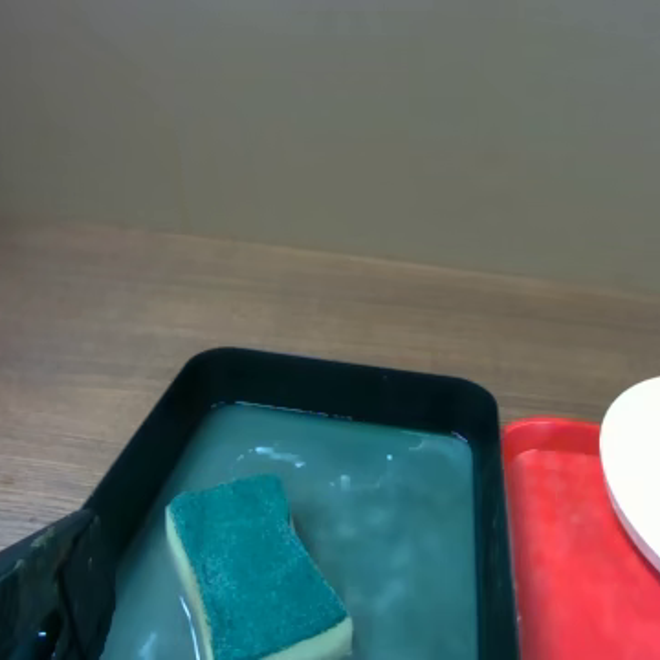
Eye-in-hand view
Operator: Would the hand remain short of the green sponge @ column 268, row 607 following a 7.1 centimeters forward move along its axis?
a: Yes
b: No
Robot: a
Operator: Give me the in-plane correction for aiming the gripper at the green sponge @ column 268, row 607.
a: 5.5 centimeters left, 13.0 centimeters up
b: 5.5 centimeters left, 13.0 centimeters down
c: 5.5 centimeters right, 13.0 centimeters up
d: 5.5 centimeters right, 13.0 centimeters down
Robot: b
